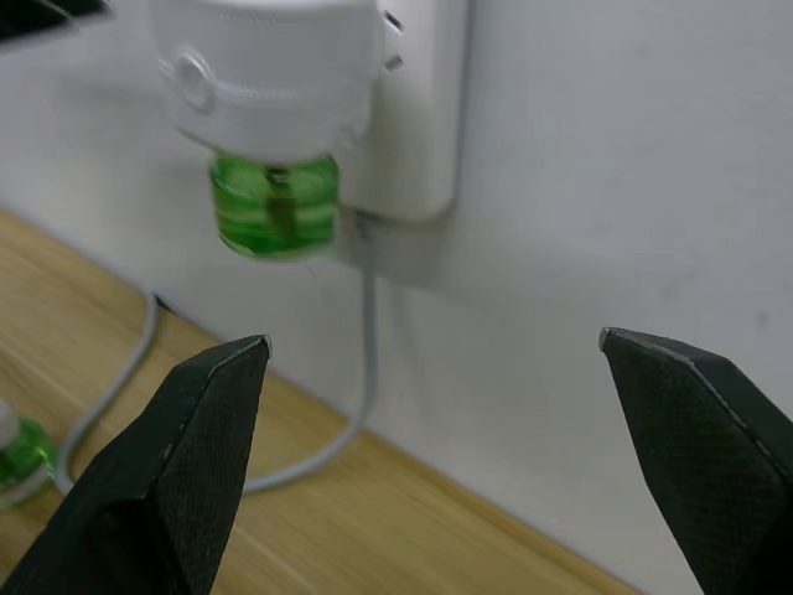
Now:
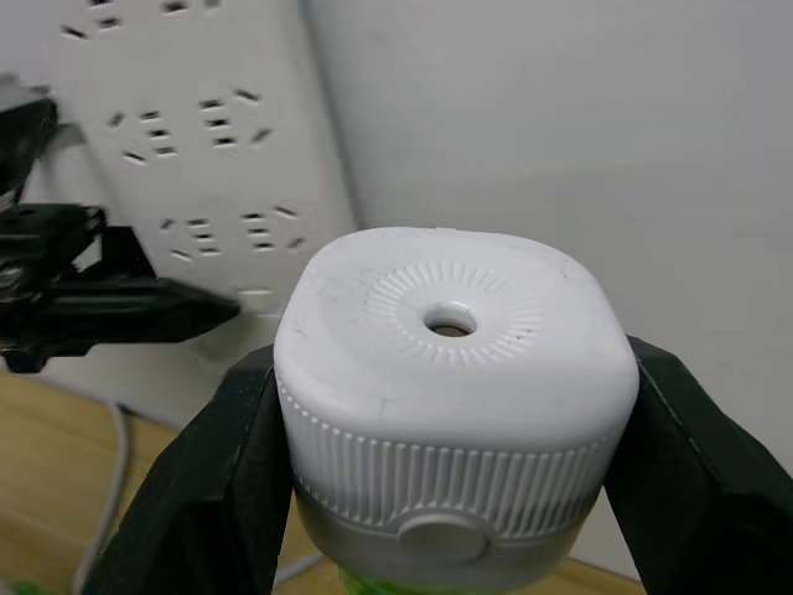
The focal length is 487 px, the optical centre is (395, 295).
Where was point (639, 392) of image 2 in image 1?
on the gripper
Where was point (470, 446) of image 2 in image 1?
moved
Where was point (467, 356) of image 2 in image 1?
moved
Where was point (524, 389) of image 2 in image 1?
moved
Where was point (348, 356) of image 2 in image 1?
moved
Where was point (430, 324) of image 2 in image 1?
out of view
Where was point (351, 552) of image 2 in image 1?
on the gripper
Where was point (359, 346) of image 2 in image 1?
moved
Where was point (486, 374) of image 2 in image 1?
moved
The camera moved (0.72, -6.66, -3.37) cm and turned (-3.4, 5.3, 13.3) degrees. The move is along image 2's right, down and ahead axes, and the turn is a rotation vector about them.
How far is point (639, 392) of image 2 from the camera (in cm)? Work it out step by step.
Same point in image 1: it moves with the camera, so can't triangulate
Depth by eye ≈ 7.4 cm
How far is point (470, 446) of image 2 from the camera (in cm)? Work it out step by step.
Same point in image 1: it moved, so can't triangulate
Depth by eye ≈ 6.2 cm
